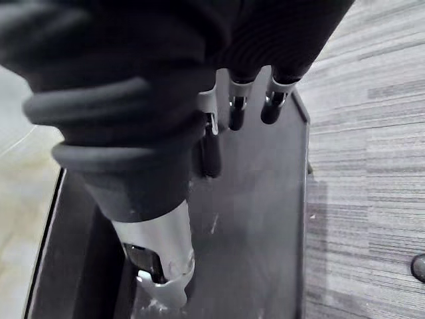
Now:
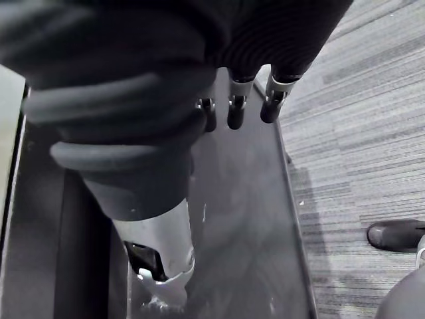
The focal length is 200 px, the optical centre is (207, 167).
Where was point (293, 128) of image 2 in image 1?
[322, 138]
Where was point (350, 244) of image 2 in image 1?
[352, 268]
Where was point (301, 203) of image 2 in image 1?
[312, 217]
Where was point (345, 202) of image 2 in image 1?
[358, 226]
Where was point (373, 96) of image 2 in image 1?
[417, 122]
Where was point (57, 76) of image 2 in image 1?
on the gripper
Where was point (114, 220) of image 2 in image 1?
on the gripper
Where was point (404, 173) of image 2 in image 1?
out of view
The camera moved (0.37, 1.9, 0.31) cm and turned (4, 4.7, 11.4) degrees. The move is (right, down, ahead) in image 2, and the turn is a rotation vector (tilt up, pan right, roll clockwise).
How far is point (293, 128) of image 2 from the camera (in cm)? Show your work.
Same point in image 1: (322, 138)
Lens distortion: small
Corrected for the turn = (322, 138) rotated by (-4, -4.7, -11.4) degrees = (294, 134)
Disparity in y = 134 − 128 = 6 px, too small to triangulate
Estimated depth ≈ 65.8 cm
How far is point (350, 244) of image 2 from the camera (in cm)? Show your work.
Same point in image 1: (352, 268)
Lens distortion: small
Corrected for the turn = (352, 268) rotated by (-4, -4.7, -11.4) degrees = (350, 251)
Disparity in y = 251 − 244 = 7 px, too small to triangulate
Estimated depth ≈ 50.9 cm
